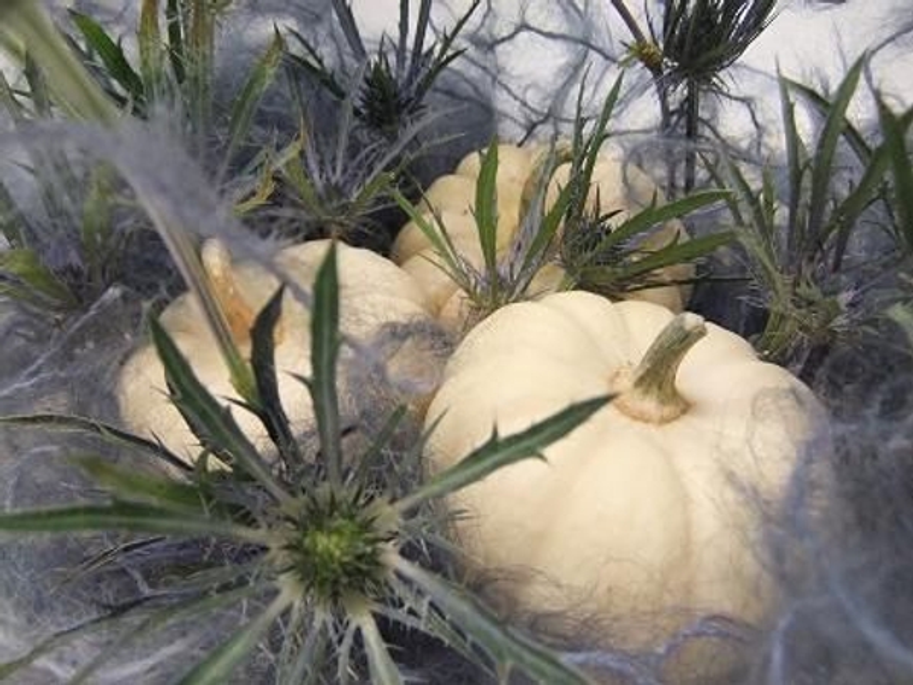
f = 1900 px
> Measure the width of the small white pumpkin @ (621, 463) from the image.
7.6 cm, roughly.
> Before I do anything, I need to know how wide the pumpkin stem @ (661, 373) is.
About 1.3 cm, judging by the image.
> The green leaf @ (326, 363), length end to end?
Somewhere around 4.3 cm.
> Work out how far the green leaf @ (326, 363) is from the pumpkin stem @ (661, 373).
approx 9.9 cm
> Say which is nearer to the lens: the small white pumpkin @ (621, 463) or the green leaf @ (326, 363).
The green leaf, I think.
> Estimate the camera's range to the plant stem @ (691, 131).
Close to 50.8 cm.
